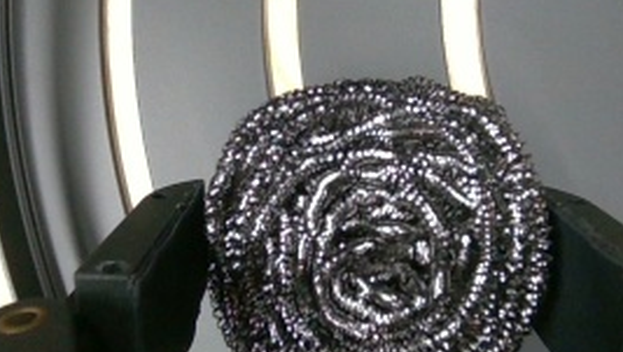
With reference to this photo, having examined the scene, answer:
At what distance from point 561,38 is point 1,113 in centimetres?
13.3

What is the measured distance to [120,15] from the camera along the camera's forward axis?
12.3cm

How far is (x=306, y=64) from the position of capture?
0.118 meters

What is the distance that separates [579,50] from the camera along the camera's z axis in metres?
0.110

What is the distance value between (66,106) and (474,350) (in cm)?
10.8

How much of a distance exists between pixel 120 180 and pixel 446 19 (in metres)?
0.086

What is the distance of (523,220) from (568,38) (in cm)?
6.1

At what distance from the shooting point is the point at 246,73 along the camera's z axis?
12.0 centimetres

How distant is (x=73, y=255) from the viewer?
125 millimetres

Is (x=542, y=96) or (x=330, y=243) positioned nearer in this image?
(x=330, y=243)

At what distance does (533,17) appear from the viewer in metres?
0.112

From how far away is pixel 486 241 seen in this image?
6.8 cm

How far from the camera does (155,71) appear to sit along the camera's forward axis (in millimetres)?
122

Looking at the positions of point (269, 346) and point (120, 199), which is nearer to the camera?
point (269, 346)

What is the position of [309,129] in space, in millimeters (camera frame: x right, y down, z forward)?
(0, -7, 72)

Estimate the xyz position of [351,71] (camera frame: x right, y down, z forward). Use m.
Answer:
(0.009, -0.024, 0.116)

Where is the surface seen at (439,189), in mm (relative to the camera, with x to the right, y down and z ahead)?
(17, 2, 68)

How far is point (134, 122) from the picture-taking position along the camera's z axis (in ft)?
0.405

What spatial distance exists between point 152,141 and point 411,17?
0.068 metres

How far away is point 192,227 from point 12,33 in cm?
8.3
